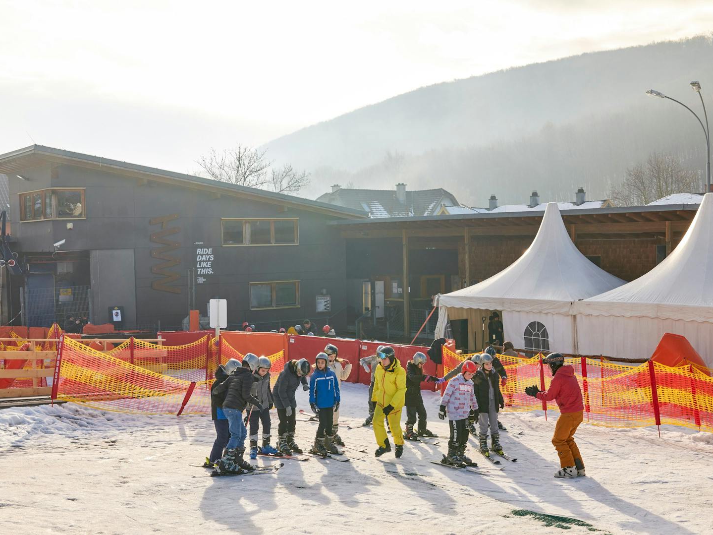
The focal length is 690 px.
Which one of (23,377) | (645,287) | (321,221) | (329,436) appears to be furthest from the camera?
(321,221)

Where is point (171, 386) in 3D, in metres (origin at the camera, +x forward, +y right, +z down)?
(16.79, -4.54, 2.92)

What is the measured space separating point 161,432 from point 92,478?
3651 mm

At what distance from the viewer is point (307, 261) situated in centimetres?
3186

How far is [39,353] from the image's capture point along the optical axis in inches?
552

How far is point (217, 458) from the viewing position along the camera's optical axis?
988 cm

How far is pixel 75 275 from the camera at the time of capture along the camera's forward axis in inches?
1087

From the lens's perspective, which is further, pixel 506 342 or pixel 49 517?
pixel 506 342

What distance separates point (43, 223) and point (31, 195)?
77.8 inches

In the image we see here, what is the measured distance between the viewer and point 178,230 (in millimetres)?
28320

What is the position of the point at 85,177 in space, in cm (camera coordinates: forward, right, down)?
(2698, -1068, -356)

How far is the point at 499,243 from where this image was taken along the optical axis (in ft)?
95.8

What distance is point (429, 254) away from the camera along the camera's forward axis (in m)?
34.5

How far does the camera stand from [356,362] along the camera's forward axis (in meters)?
18.4

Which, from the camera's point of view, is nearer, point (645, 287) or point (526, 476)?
point (526, 476)

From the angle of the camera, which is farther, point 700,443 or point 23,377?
point 23,377

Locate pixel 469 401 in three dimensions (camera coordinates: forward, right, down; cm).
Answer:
(1044, 172, 203)

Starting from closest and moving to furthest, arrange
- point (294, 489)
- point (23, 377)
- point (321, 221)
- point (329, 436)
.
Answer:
point (294, 489), point (329, 436), point (23, 377), point (321, 221)

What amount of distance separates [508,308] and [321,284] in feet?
45.0

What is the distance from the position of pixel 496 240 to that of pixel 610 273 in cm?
574

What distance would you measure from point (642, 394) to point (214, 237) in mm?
20252

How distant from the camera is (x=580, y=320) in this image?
18.8 metres

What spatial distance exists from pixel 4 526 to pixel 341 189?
72.6 metres
